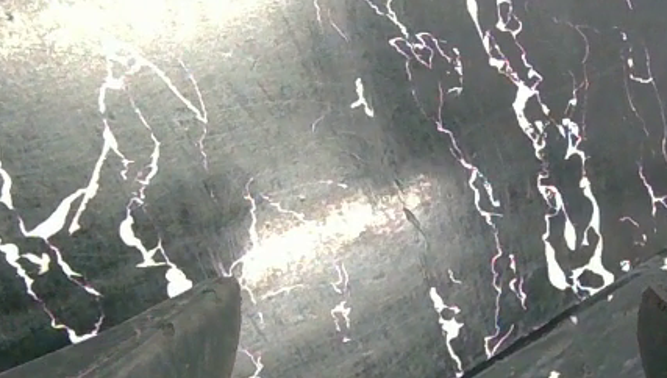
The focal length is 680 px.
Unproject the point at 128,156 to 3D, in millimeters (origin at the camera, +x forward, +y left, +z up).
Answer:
(248, 69, 11)

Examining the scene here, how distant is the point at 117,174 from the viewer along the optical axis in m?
0.247

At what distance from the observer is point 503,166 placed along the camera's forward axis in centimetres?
30.5

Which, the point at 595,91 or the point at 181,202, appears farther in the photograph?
the point at 595,91

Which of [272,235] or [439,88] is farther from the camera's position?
[439,88]

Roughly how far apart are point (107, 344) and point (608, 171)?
0.932 feet

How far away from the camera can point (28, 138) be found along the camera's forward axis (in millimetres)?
237

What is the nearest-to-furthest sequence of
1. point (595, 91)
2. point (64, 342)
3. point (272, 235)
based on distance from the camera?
1. point (64, 342)
2. point (272, 235)
3. point (595, 91)

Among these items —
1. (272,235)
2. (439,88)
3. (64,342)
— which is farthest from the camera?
(439,88)

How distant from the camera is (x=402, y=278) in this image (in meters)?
0.288

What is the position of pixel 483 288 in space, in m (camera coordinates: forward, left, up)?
(0.303, -0.069, -0.046)

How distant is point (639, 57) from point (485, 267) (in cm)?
14.3

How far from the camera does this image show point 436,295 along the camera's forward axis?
294mm

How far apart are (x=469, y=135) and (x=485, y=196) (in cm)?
2.9

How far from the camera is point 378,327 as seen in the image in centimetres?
28.5

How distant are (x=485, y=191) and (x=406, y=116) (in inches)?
2.03

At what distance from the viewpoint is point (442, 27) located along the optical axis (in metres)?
0.292

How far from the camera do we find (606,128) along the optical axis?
1.076ft

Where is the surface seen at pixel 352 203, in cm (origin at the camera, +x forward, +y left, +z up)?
(27.9, -0.9, -0.6)

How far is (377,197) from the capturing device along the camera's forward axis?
0.282 m

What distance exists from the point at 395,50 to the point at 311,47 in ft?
0.121

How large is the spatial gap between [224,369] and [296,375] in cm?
13.4

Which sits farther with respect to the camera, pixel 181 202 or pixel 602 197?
pixel 602 197
